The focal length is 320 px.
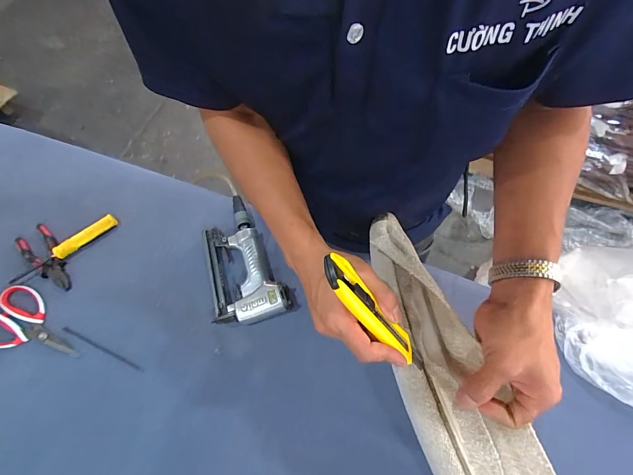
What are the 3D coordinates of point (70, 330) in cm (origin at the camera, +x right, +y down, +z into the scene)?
(-42.0, 16.0, 55.3)

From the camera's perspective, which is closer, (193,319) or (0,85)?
(193,319)

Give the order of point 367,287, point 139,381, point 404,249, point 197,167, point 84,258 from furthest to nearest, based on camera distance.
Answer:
point 197,167 → point 84,258 → point 139,381 → point 404,249 → point 367,287

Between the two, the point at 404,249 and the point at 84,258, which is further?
the point at 84,258

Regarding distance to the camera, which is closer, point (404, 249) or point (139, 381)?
point (404, 249)

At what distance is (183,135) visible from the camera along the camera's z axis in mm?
1701

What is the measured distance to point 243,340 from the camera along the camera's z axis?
548 mm

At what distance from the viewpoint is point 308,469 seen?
0.483 m

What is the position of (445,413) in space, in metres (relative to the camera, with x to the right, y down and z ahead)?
(0.134, 0.183, 0.324)

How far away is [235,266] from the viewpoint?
60.3 centimetres

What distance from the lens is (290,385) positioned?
0.517 metres

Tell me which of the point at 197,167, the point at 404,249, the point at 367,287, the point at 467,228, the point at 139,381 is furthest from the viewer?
the point at 197,167

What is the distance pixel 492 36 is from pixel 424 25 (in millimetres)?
44

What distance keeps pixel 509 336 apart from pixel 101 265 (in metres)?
0.657

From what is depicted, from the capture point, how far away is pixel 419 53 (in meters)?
0.205

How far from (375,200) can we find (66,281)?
0.578m

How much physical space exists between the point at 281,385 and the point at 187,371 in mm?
157

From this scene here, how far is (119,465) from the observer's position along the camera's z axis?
0.494 m

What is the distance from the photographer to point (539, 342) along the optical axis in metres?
0.261

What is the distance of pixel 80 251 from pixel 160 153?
45.47 inches

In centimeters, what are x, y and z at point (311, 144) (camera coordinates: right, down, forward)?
(-0.5, -10.0, 33.8)

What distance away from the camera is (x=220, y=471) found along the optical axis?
0.473 metres

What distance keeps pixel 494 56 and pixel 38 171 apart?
897 mm
